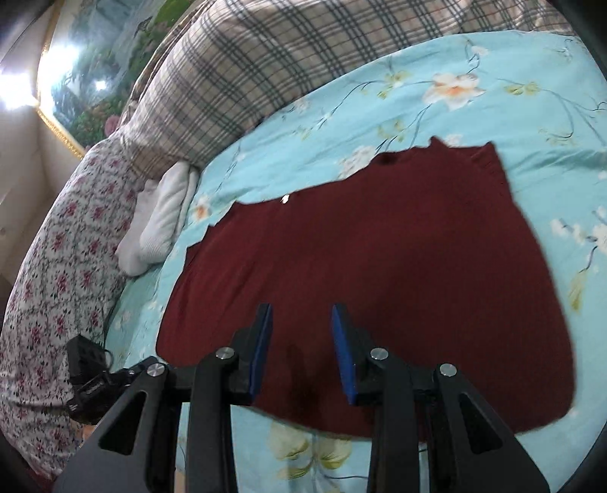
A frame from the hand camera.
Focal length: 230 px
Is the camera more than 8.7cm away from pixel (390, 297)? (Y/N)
Y

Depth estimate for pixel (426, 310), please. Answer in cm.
12.5cm

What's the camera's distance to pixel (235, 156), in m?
0.535m

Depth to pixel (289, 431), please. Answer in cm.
14.6cm

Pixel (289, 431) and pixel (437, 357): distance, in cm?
12.8cm

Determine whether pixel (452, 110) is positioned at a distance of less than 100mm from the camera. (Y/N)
N

